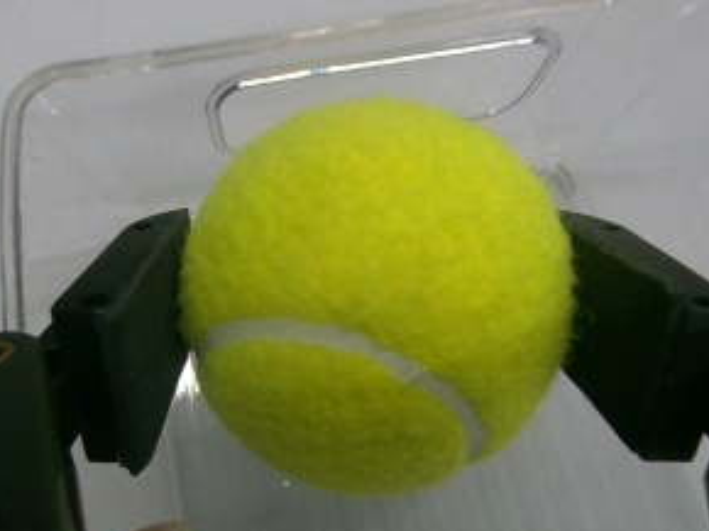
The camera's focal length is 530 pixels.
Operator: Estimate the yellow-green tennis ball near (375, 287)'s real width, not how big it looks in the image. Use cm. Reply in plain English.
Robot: The real width of the yellow-green tennis ball near (375, 287) is roughly 5.5cm.
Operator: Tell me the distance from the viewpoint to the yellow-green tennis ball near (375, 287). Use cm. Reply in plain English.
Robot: The depth of the yellow-green tennis ball near (375, 287) is 5.9cm.
